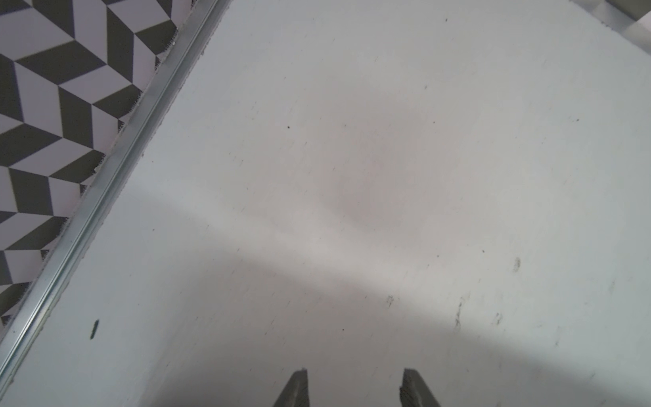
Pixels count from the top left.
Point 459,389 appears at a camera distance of 0.155 meters.
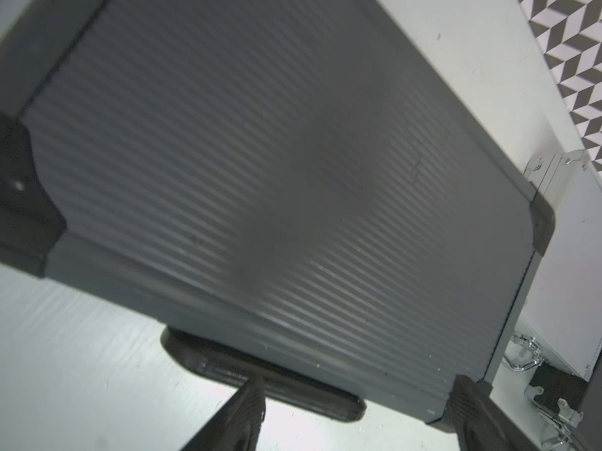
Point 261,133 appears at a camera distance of 0.143 meters.
